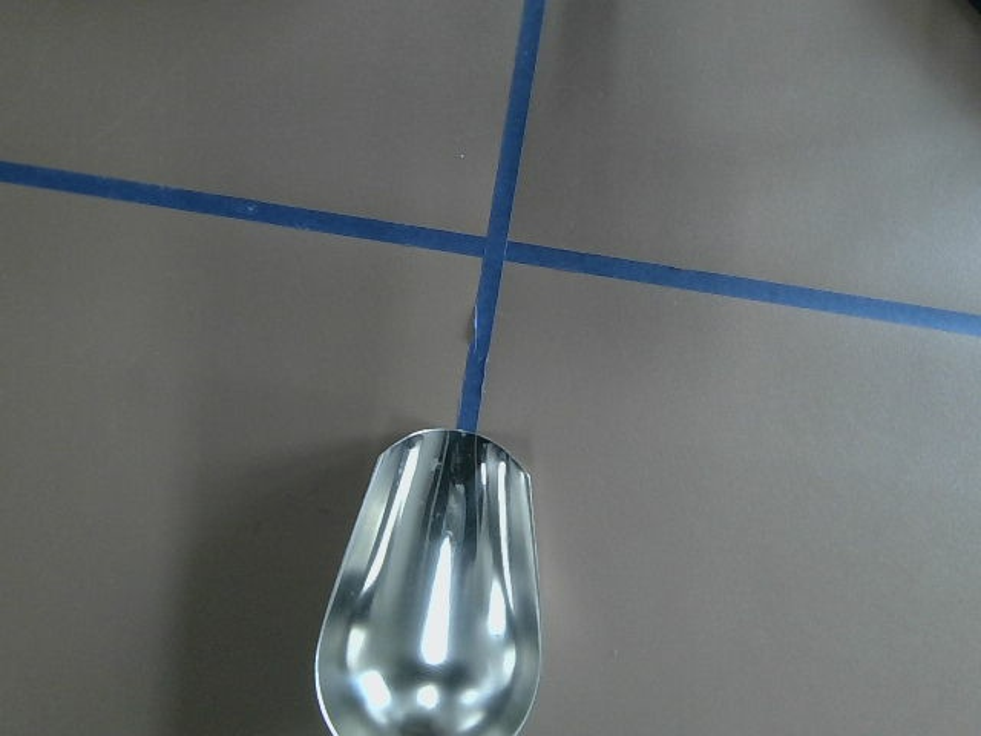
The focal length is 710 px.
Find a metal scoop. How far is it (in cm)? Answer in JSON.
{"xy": [431, 637], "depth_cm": 31.6}
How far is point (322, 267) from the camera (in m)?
0.34
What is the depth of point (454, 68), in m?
0.34
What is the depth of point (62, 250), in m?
0.34
